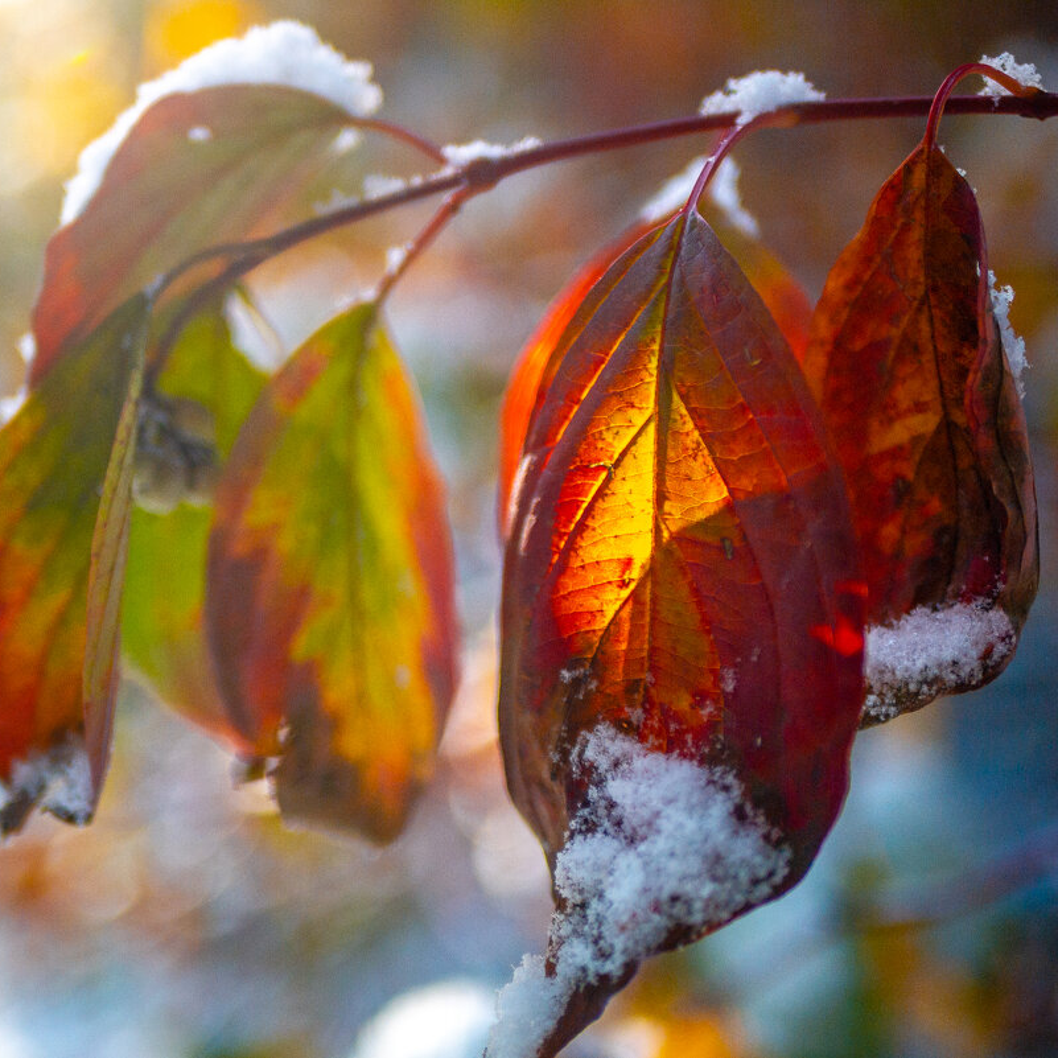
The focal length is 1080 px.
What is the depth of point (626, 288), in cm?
11.9
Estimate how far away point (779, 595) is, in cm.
10.9
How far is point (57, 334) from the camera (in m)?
0.145
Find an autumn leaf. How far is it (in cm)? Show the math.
Location: (927, 437)
Endpoints: (906, 163), (949, 691)
Apparent span = sqrt((949 - 906)**2 + (691 - 163)**2) = 530 px
True span ~ 5.8 cm
Depth = focal length * true span / apparent span = 1080 * 5.8 / 530 = 11.8 cm
